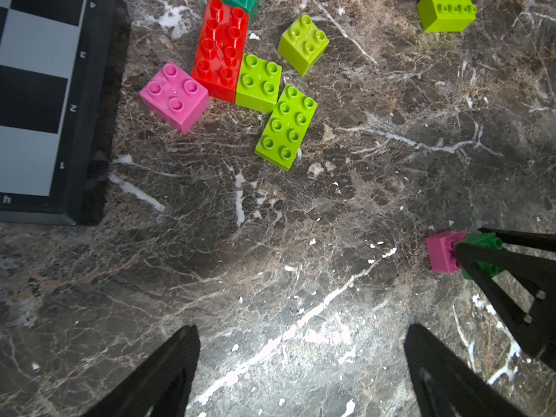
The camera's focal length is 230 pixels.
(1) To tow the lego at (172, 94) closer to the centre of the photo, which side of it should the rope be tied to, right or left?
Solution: Right
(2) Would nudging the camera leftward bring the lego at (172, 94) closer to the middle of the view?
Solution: Yes
